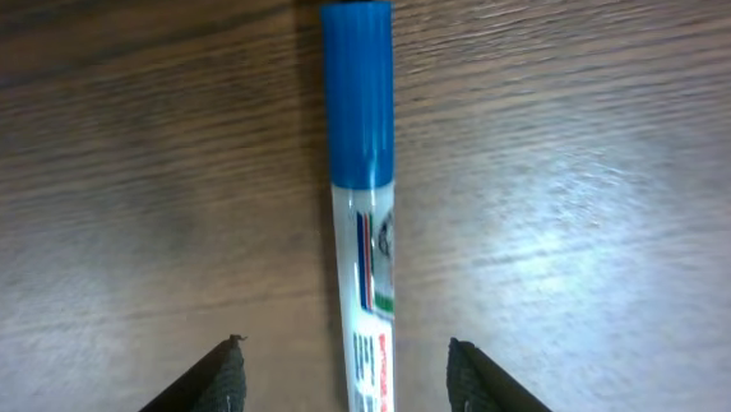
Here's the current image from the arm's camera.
**Range to the blue cap seen at (359, 96) in cm?**
It's about 9.0 centimetres away.

**How far off is the surface at (544, 262) from whoever took this picture in cm?**
12.7 centimetres or so.

**Camera-to-surface at (709, 12) range in cm?**
Roughly 9.9 centimetres from the viewpoint.

